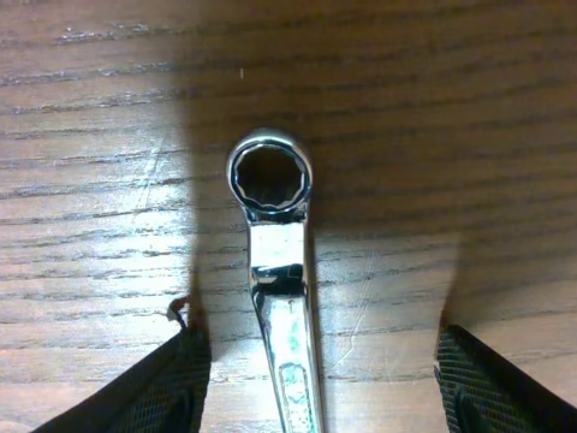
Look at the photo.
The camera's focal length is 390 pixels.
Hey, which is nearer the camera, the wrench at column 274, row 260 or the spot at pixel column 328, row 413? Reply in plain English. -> The wrench at column 274, row 260 is nearer the lens.
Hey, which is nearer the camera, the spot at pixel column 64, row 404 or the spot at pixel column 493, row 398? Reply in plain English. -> The spot at pixel column 493, row 398 is nearer the lens.
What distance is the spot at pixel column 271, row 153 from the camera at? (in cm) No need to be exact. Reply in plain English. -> Looks like 7 cm.
